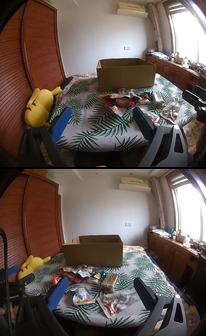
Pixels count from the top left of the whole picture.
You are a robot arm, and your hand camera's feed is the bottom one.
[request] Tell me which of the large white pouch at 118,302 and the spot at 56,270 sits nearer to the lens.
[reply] large white pouch at 118,302
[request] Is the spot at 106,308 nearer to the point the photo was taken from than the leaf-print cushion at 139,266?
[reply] Yes.
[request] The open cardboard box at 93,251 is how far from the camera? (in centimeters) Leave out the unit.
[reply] 37.1
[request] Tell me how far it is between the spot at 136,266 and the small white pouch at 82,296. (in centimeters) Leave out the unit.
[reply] 30.1
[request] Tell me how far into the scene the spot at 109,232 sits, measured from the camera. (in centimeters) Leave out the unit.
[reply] 215.7
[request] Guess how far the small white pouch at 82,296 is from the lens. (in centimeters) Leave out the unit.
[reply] 21.5
